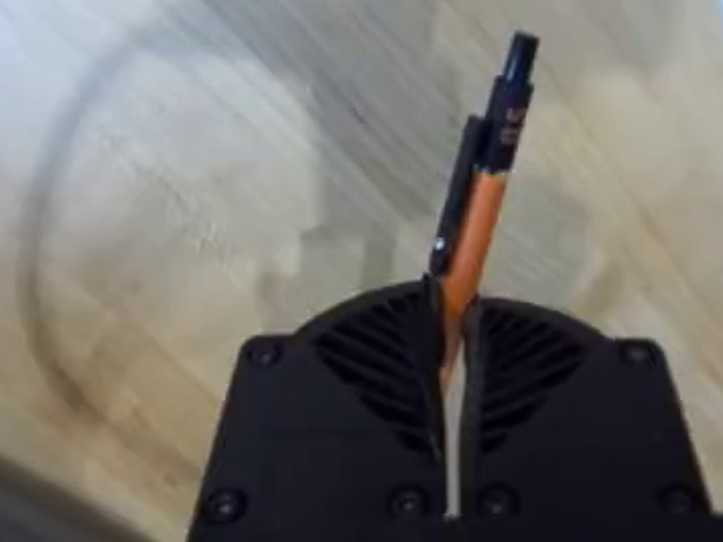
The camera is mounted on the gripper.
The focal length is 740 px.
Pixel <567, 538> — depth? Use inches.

Maybe 4.1 in.

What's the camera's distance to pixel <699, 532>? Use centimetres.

I'd say 10.1 cm.

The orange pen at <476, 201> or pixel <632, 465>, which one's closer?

Pixel <632, 465> is the nearer one.

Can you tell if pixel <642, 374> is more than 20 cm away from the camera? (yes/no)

No.

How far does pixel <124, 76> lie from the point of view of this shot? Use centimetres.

I'd estimate 23.2 cm.

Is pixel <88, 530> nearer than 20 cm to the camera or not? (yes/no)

No.

